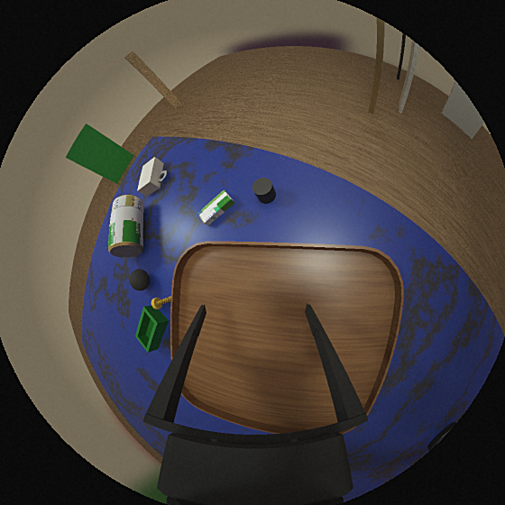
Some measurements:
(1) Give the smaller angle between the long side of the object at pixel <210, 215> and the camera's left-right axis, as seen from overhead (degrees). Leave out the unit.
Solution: 36
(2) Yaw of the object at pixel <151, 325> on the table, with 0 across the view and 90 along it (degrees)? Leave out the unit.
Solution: 60
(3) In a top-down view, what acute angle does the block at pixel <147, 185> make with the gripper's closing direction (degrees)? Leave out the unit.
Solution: 80
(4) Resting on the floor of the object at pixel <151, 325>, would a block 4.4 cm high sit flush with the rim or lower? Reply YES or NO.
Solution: NO
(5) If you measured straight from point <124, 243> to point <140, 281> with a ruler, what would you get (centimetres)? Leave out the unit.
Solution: 7.1
